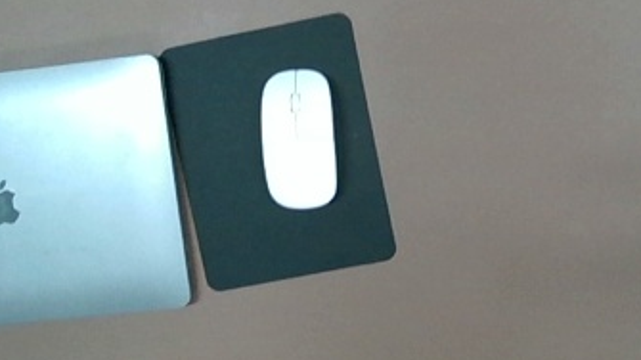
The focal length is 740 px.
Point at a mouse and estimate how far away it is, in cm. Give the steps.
Pixel: (295, 104)
Opposite edges: (294, 69), (302, 209)
Size in the image = √((302 - 294)² + (209 - 69)²) = 140 px
Actual size ≈ 11.4 cm
Distance = focal length × actual size / size in the image = 740 × 11.4 / 140 = 60.3 cm
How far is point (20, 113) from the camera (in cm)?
61.3
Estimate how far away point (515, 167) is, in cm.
61.3
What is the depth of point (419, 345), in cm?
62.6
